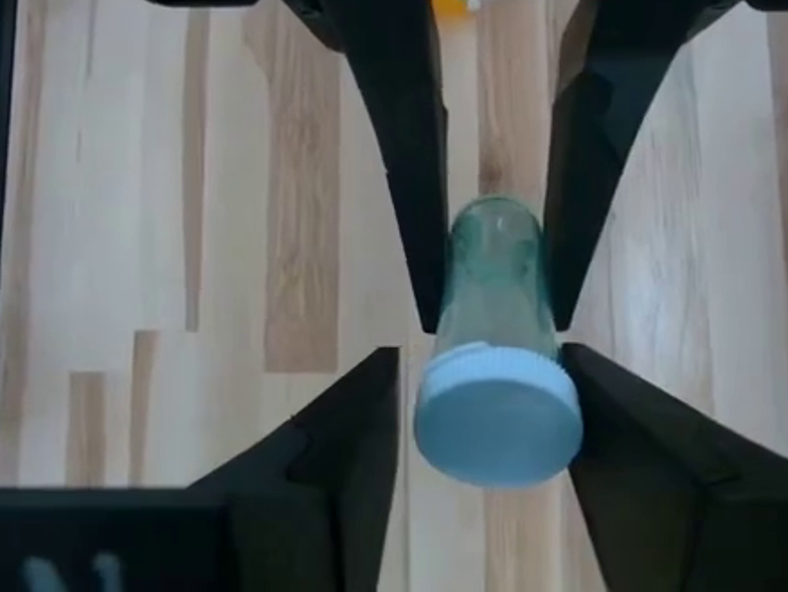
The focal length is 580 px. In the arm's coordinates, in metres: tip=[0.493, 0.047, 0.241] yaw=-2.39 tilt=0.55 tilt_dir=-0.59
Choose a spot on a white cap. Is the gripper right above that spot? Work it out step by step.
White cap: at (497, 405)
Spot straight below the gripper: (478, 370)
Gap right in the image ≈ 0.004 m
Gap up in the image ≈ -0.006 m
Image right, in the arm's axes = (cos(yaw), sin(yaw)) = (cos(-2.39), sin(-2.39)) = (-0.731, -0.683)
Image up, in the arm's axes = (-sin(yaw), cos(yaw)) = (0.683, -0.731)
Move = gap right * image right + gap up * image up = 0.004 * (-0.731, -0.683) + (-0.006) * (0.683, -0.731) = (-0.007, 0.002) m
Goal = tip + move = (0.493, 0.047) + (-0.007, 0.002) = (0.486, 0.049) m
Length of the move = sqrt((-0.007)^2 + 0.002^2) = 0.007 m
Lined up (within 0.02 m)? 0.007 < 0.02, so yes
